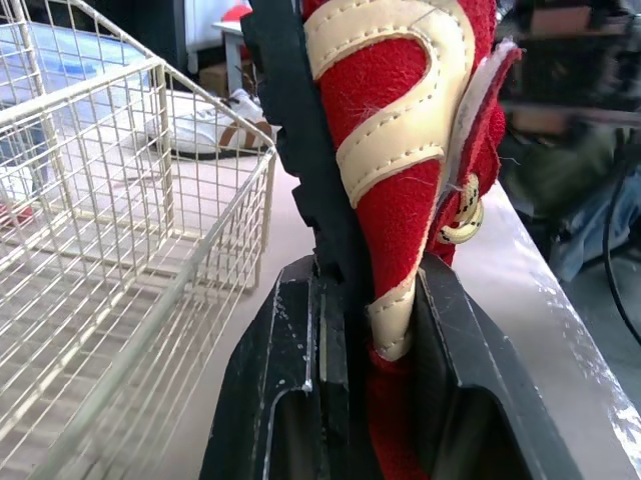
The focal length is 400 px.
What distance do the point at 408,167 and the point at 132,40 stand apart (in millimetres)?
215

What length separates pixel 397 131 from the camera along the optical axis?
6.6cm

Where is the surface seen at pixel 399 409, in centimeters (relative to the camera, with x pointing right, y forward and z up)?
(1.3, 7.0, -3.1)

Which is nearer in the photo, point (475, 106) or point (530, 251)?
point (475, 106)

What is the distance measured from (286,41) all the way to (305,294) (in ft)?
0.151

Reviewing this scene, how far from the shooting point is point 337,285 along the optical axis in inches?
2.93

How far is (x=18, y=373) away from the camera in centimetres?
19.6

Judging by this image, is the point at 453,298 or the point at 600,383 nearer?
the point at 453,298

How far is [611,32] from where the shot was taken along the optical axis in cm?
12.5

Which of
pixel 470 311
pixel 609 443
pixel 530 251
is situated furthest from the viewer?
pixel 530 251

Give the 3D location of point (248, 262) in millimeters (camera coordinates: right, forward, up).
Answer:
(-51, 270, -19)

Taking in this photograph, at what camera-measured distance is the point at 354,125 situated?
69mm

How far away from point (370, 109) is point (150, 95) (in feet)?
0.679

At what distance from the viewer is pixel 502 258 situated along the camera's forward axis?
357 mm

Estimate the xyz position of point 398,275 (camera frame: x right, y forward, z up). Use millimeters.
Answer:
(13, 68, -7)

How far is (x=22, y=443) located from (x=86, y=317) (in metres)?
0.077

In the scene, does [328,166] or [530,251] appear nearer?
[328,166]

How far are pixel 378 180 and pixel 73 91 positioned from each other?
15.4 centimetres

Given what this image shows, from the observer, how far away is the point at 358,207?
7.1cm

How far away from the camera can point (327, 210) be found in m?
0.075

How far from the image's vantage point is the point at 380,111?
6.7 centimetres

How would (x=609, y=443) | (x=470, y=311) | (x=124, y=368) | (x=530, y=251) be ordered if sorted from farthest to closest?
1. (x=530, y=251)
2. (x=609, y=443)
3. (x=124, y=368)
4. (x=470, y=311)
